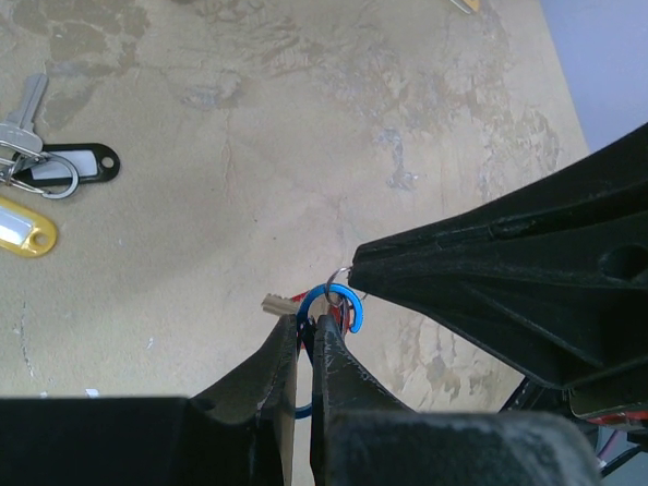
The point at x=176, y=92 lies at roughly 263 mm from the camera.
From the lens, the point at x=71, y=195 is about 226 mm away.
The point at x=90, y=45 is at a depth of 239 mm.
